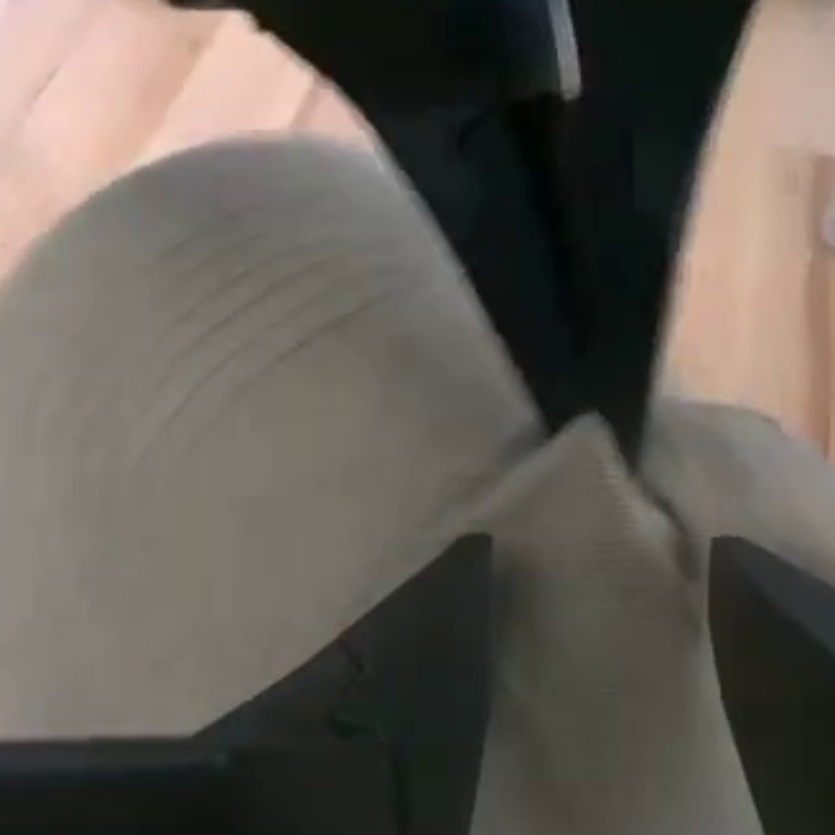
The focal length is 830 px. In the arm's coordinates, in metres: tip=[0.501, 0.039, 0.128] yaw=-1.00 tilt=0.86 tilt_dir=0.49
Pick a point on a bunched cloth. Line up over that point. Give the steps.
Bunched cloth: pixel (599, 477)
Where the gripper would land: (614, 569)
Gap right in the image ~ -0.002 m
Gap up in the image ~ 0.011 m
Image right, in the arm's axes = (cos(yaw), sin(yaw)) = (cos(-1.00), sin(-1.00)) = (0.540, -0.841)
Image up, in the arm's axes = (-sin(yaw), cos(yaw)) = (0.841, 0.540)
Move = gap right * image right + gap up * image up = -0.002 * (0.540, -0.841) + 0.011 * (0.841, 0.540) = (0.008, 0.008) m
New position = tip + move = (0.501, 0.039) + (0.008, 0.008) = (0.509, 0.047) m
Length of the move = sqrt(0.008**2 + 0.008**2) = 0.011 m
Lined up before the move (within 0.02 m)? 0.011 < 0.02, so yes
